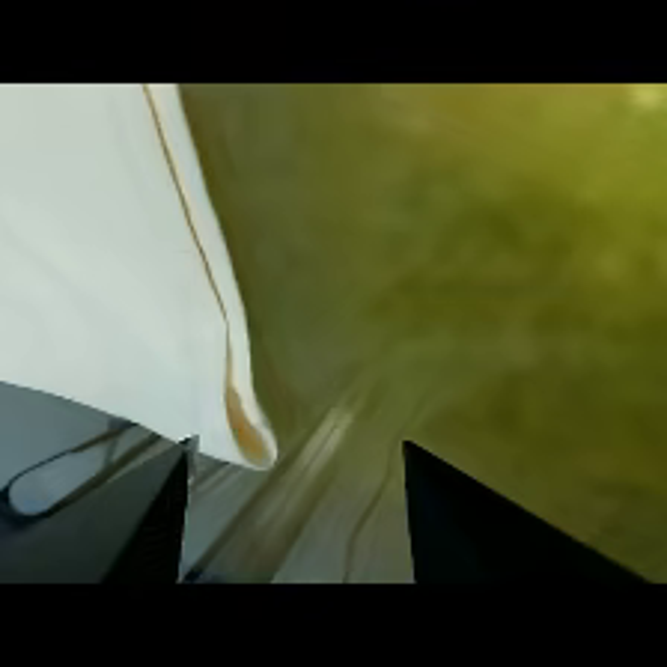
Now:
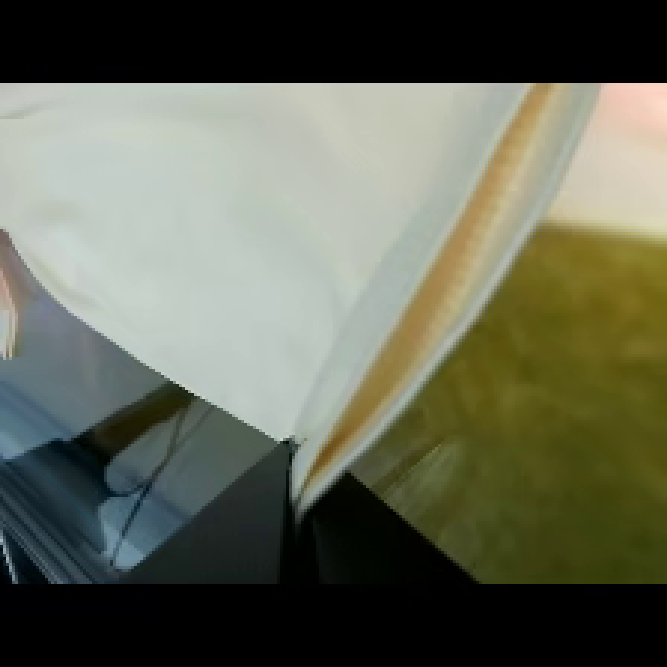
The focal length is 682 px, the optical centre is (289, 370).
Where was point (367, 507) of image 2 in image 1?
on the gripper
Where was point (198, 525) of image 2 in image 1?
on the gripper
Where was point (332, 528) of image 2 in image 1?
on the gripper
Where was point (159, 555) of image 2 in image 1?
on the gripper
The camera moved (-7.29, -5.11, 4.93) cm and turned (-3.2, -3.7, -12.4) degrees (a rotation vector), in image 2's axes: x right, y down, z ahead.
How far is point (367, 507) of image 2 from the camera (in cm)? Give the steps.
Same point in image 1: it moves with the camera, so can't triangulate
Depth by eye ~ 12.7 cm
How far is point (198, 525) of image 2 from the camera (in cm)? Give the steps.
Same point in image 1: it moves with the camera, so can't triangulate
Depth by eye ~ 11.7 cm
